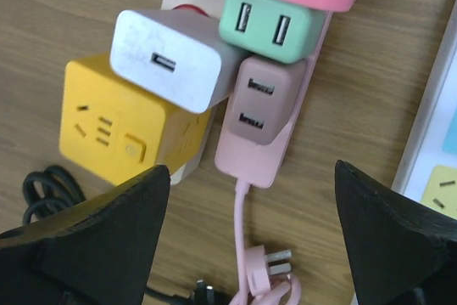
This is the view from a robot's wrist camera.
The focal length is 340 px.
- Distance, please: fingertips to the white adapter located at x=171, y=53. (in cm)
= 6.2
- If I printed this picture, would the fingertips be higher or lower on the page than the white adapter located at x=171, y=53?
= lower
